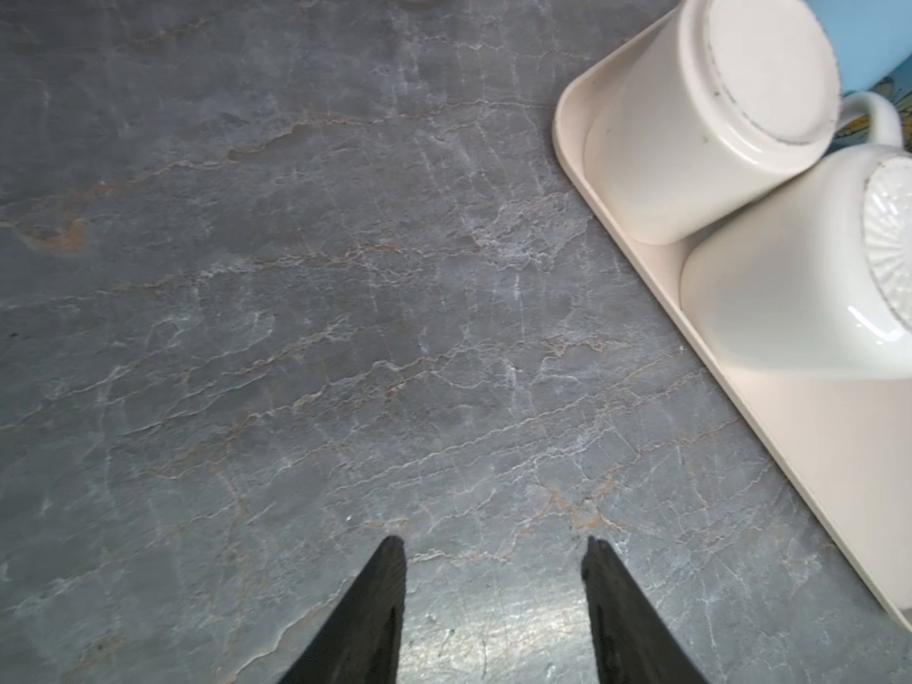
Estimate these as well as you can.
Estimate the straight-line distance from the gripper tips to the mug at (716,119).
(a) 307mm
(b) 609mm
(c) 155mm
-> (c) 155mm
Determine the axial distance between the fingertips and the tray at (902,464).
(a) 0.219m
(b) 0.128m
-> (b) 0.128m
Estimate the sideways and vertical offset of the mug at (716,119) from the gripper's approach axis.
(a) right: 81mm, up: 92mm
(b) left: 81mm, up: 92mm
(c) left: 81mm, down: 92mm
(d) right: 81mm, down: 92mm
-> (a) right: 81mm, up: 92mm
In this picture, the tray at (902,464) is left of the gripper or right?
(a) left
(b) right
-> (b) right
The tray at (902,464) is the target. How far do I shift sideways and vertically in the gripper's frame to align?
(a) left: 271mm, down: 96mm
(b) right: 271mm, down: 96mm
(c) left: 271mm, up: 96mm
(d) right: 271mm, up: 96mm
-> (b) right: 271mm, down: 96mm
